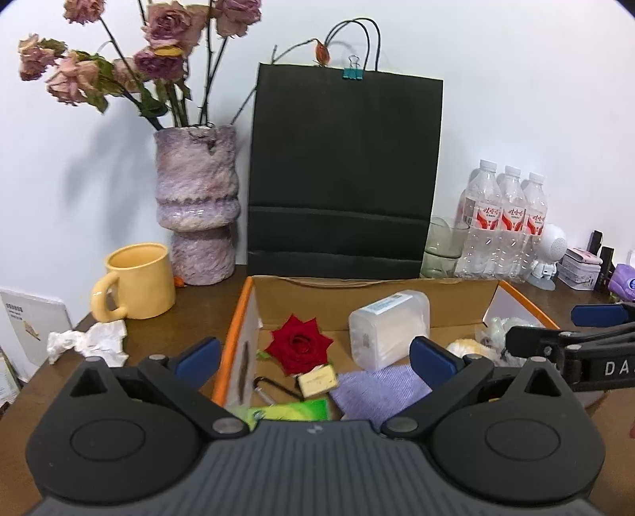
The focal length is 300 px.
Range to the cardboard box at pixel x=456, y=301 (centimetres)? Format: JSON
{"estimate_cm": 35.4}

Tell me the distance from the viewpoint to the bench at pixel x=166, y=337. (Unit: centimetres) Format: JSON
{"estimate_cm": 31.8}

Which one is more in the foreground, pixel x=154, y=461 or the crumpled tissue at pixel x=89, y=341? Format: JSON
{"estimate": "pixel x=154, y=461"}

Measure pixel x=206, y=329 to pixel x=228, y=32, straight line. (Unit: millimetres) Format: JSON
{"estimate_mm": 362}

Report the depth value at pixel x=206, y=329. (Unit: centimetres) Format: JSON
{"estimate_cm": 34.5}

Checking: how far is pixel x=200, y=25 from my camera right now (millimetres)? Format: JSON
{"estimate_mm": 234}

